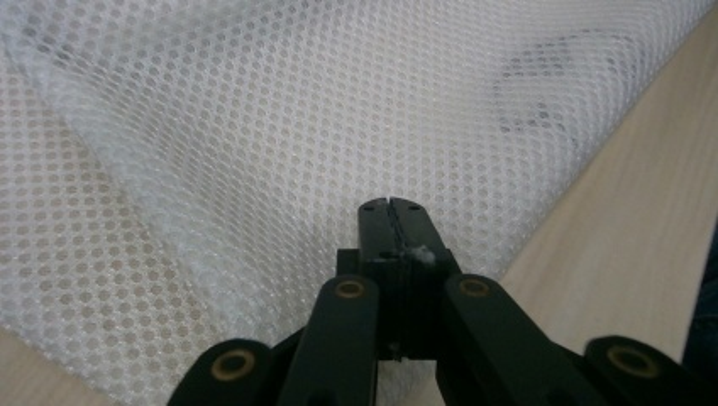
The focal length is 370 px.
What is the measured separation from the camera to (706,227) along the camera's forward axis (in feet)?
0.41

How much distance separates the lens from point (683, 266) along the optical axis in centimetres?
12.0

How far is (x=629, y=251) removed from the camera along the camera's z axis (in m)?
0.12

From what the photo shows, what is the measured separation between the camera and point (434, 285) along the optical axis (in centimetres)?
7.8

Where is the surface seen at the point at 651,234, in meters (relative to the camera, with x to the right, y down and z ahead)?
(0.099, 0.010, 0.123)

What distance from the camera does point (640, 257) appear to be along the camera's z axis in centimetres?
12.0

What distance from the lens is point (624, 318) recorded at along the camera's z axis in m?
0.11

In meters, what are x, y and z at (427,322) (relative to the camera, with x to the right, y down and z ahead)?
(0.015, 0.026, 0.079)

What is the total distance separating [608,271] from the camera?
4.64 inches

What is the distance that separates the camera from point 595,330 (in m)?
0.11

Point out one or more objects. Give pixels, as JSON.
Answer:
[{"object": "mesh", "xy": [254, 127]}]
